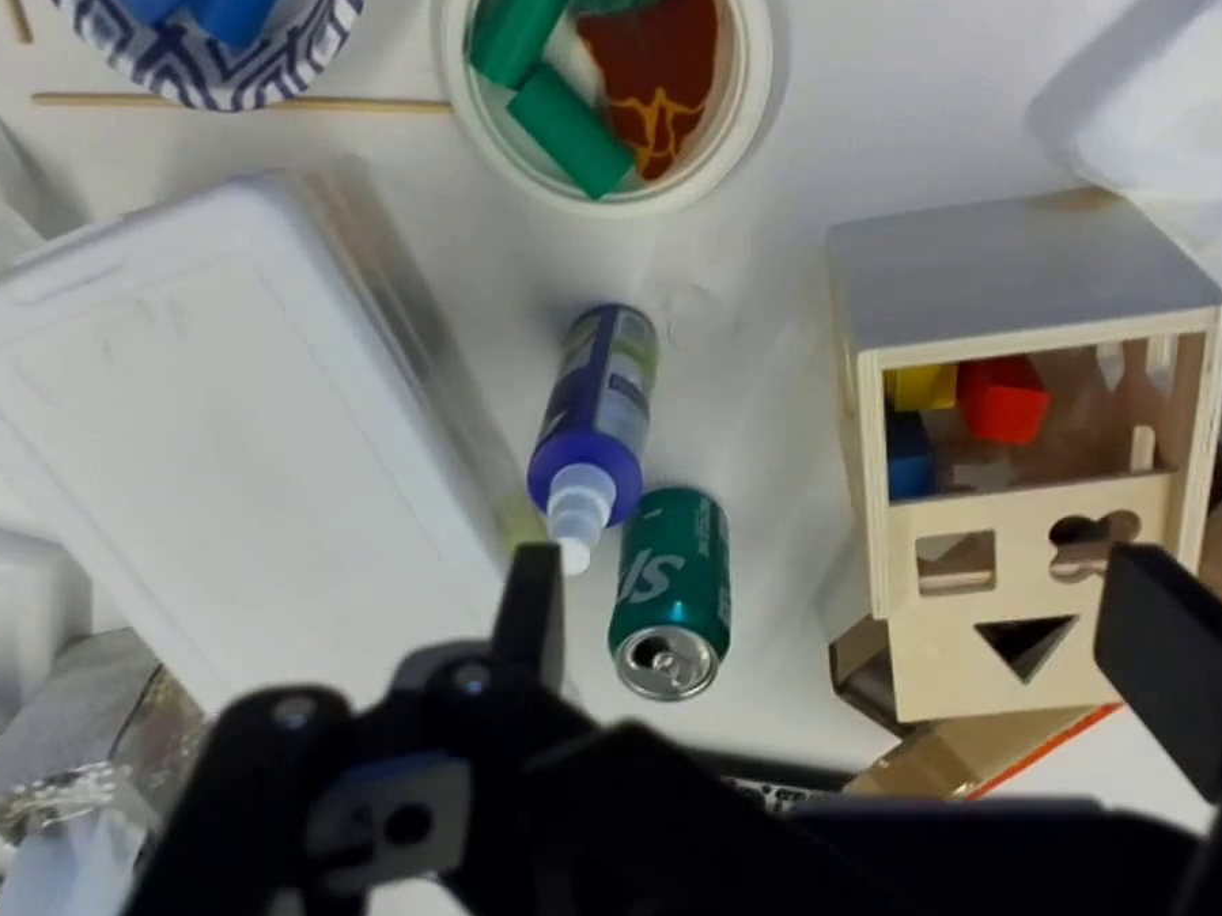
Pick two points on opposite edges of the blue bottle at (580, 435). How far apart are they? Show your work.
True span ≈ 4.5 cm
Edge pixels: (542, 424), (640, 453)
Span in pixels = sqrt((640 - 542)^2 + (453 - 424)^2) = 102 px
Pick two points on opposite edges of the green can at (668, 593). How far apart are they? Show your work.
True span ≈ 6.1 cm
Edge pixels: (617, 593), (730, 593)
Span in pixels = 730 - 617 = 113 px
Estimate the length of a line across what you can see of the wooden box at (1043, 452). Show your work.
True span ≈ 24.9 cm
Edge pixels: (1019, 199), (1068, 705)
Span in pixels = sqrt((1068 - 1019)^2 + (705 - 199)^2) = 508 px
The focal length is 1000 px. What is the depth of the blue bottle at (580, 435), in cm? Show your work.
Depth = focal length * true span / span in pixels = 1000 * 4.5 / 102 = 44.1 cm
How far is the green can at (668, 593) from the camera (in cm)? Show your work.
Depth = focal length * true span / span in pixels = 1000 * 6.1 / 113 = 54.0 cm
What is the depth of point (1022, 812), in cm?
9.7
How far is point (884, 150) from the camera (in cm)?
49.2
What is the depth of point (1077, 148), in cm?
47.2
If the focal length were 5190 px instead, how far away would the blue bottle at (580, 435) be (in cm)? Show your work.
Depth = focal length * true span / span in pixels = 5190 * 4.5 / 102 = 229.0 cm
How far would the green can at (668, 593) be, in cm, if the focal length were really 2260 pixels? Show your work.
Depth = focal length * true span / span in pixels = 2260 * 6.1 / 113 = 122.0 cm
